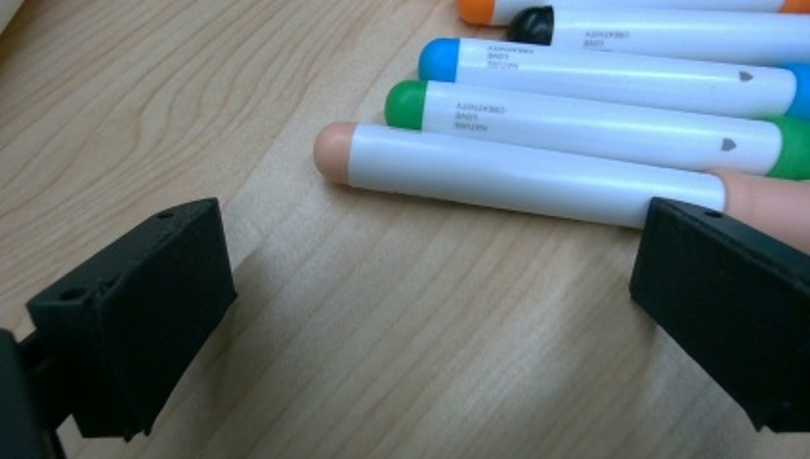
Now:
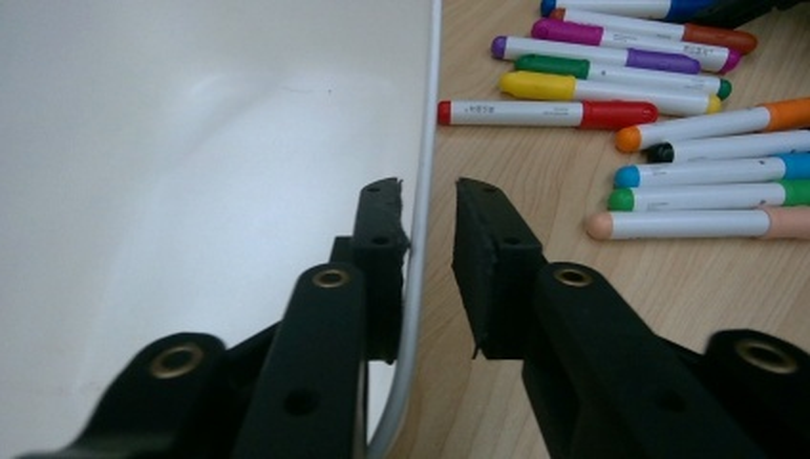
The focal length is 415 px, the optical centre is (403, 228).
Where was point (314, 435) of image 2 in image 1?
on the gripper
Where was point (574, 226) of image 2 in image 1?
[303, 159]
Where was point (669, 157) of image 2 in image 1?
[545, 37]
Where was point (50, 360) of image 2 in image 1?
out of view
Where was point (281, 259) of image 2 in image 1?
out of view
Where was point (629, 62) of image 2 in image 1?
out of view
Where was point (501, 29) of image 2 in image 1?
out of view
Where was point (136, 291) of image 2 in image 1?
out of view
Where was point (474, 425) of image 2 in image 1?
out of view
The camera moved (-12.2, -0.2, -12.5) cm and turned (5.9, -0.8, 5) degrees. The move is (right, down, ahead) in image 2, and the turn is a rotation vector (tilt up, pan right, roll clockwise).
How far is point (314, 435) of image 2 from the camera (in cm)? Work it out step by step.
In image 1: it moves with the camera, so can't triangulate
Depth by eye ≈ 4.8 cm
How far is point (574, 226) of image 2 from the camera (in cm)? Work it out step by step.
In image 1: (303, 159)
Lens distortion: small
Corrected for the turn = (303, 159) rotated by (-5.9, 0.8, -5) degrees = (306, 211)
Parallax in x = 306 − 574 = -268 px
Pixels from centre = 306 − 403 = -97 px
Depth = (focal length × move right − pixels from centre × move ahead) ÷ parallax = (415 × (-12.2) − (-97) × (-12.5)) ÷ (-268) = (-5063 − 1212.5) ÷ (-268) = -6275.5 ÷ (-268) = 23.4 cm
